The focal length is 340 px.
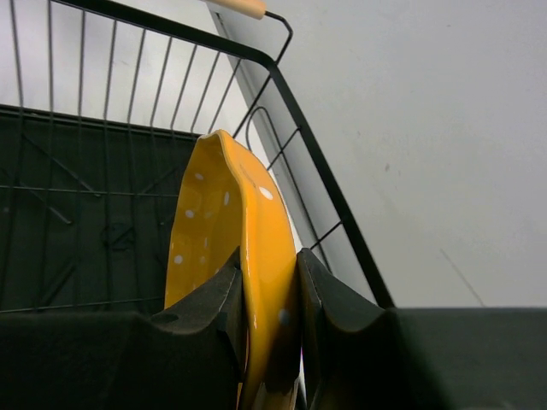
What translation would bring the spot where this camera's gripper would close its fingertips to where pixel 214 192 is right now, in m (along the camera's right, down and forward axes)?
(-0.042, -0.033, 0.082)

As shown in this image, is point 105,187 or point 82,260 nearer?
point 82,260

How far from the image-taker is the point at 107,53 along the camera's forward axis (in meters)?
0.553

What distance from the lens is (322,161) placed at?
0.317 m

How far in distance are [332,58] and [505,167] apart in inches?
13.30

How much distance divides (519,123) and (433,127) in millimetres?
93

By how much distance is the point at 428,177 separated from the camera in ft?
1.367

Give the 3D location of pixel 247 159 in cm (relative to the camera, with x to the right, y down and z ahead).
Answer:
(-1.4, -2.1, 14.4)

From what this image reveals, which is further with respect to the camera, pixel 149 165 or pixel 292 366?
pixel 149 165

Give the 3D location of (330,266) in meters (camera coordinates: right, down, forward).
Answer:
(0.079, 0.090, 0.527)

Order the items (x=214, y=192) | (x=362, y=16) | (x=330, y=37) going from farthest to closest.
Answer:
(x=330, y=37) > (x=362, y=16) > (x=214, y=192)

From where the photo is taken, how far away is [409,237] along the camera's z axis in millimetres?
434

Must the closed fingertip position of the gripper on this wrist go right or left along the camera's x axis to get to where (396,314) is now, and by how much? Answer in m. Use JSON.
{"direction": "right", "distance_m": 0.016}

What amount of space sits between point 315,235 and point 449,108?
0.259 m

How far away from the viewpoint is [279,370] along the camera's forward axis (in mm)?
109

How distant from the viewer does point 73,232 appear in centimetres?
33.2

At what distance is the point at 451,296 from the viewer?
388 millimetres

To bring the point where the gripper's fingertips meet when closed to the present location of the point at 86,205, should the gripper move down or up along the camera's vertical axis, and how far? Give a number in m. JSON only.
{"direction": "up", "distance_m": 0.026}

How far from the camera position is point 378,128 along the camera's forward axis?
0.483 m

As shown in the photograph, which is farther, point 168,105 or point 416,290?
point 168,105

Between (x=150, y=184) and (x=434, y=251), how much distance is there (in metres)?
0.354

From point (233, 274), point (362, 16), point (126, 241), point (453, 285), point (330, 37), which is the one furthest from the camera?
point (330, 37)

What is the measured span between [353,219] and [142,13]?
279 millimetres

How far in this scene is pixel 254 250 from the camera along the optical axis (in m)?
0.111

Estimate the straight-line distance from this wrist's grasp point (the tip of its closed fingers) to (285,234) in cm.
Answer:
2.7

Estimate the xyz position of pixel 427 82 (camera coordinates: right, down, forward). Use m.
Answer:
(0.188, -0.161, 0.423)

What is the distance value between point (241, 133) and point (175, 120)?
0.113m
